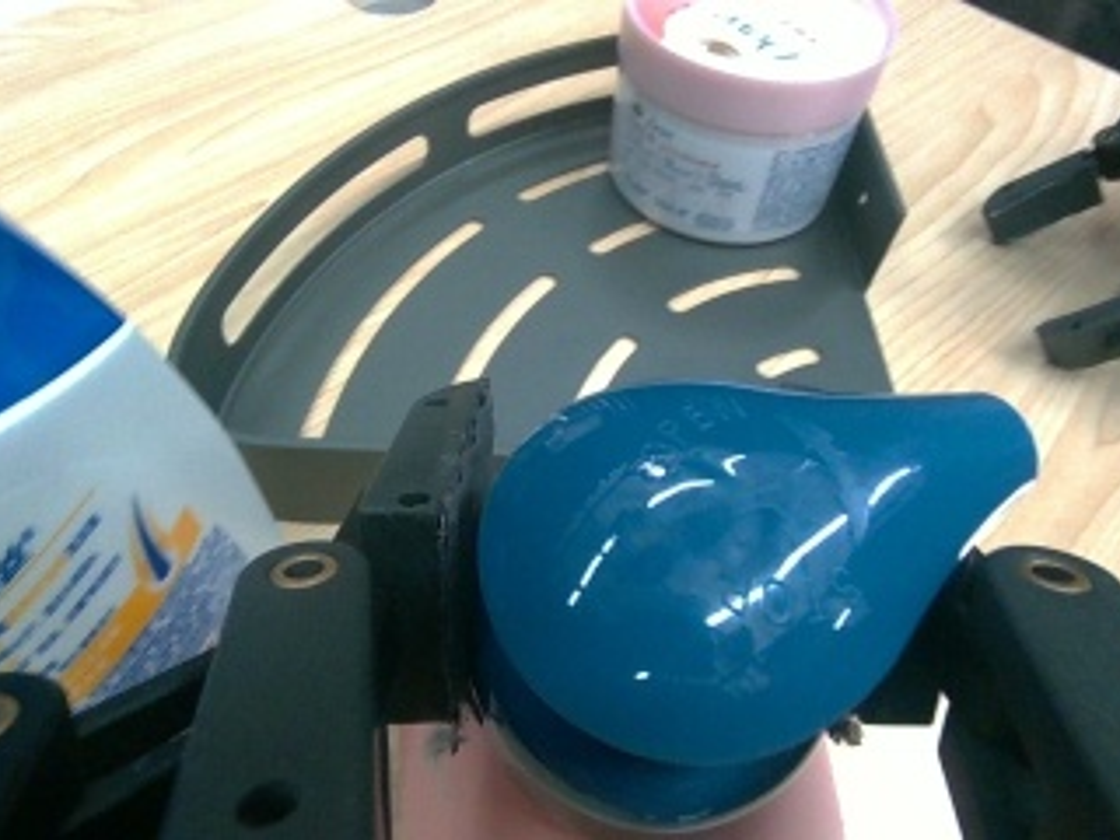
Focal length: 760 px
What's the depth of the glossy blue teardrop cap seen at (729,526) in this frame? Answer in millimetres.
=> 73
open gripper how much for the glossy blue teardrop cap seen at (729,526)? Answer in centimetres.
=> 4.7
